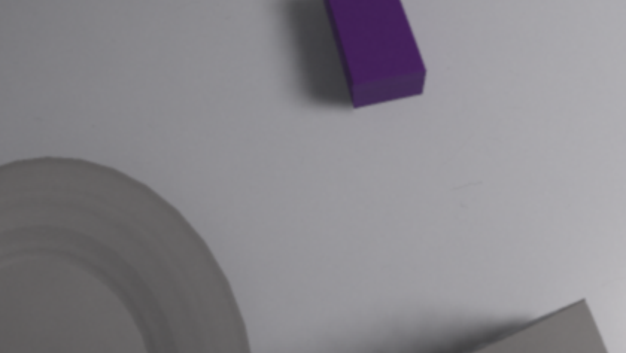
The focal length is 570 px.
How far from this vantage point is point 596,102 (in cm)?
24.9

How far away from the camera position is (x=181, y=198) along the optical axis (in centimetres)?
25.0

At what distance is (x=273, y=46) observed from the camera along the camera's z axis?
0.899 feet

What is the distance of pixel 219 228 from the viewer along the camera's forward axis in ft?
0.798

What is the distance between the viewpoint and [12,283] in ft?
0.783

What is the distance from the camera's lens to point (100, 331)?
0.227m

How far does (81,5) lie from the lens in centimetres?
29.9
